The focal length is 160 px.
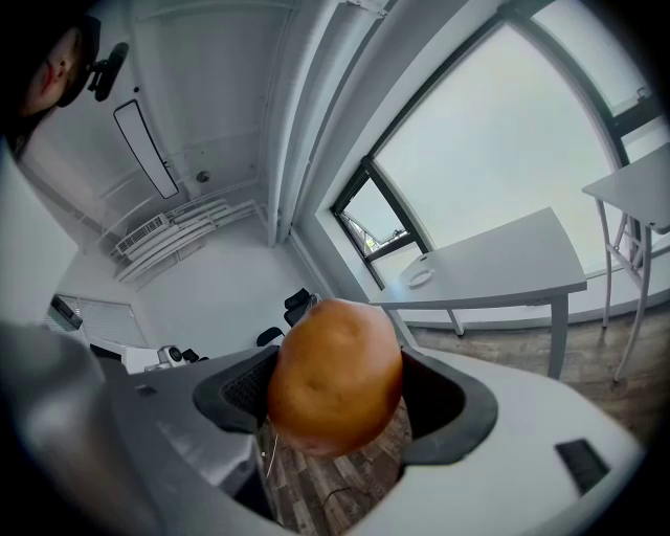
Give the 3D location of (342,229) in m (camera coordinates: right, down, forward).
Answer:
(0.092, -0.512, 2.177)

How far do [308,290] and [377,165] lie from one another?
2.243 meters

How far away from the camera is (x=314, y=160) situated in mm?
1392

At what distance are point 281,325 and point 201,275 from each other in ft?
5.359

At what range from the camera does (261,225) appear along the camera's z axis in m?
2.798

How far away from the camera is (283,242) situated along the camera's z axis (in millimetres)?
2840

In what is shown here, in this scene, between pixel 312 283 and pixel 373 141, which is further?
pixel 312 283

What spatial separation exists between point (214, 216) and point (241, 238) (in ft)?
2.051

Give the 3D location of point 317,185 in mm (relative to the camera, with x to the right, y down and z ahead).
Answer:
(-215, -934, 1712)

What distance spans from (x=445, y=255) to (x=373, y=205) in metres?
1.215

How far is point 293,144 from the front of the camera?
1.085 m

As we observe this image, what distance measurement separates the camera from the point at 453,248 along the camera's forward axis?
81.4 centimetres

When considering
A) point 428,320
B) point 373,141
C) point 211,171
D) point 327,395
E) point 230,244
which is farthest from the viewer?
point 230,244

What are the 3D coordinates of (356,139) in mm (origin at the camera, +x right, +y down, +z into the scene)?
(157, -990, 1040)

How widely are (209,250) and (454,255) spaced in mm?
3303

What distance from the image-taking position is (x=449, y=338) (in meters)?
1.124

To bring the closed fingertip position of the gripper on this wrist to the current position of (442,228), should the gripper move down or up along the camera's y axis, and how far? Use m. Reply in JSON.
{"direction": "up", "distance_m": 0.386}

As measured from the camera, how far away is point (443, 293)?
513mm

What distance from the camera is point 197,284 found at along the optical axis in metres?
2.185

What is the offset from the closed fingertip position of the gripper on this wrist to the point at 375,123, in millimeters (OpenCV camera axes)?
(297, -1120, 815)

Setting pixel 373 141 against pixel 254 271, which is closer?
pixel 373 141

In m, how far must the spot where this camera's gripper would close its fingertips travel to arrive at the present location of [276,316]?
2.764

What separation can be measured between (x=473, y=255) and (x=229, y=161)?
3.087 metres

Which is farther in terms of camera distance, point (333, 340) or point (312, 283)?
point (312, 283)

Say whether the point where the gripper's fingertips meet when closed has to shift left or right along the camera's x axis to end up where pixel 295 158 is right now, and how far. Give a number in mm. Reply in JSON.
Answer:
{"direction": "left", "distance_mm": 341}

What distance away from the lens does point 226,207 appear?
7.332ft

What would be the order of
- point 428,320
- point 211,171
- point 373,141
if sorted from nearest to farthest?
point 373,141 → point 428,320 → point 211,171
